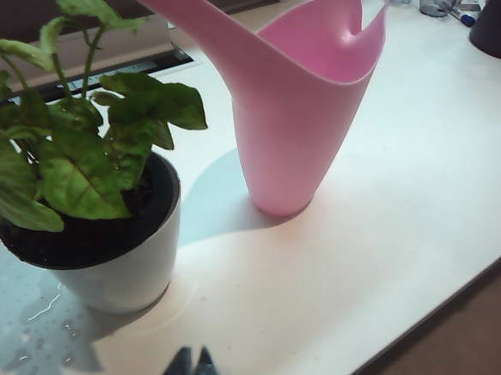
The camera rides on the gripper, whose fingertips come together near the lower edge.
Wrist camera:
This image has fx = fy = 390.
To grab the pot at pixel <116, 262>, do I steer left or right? left
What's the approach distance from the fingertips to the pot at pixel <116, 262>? 16.0 centimeters
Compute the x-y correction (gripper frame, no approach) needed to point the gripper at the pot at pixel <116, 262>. left by 7.6 centimeters; down by 9.1 centimeters
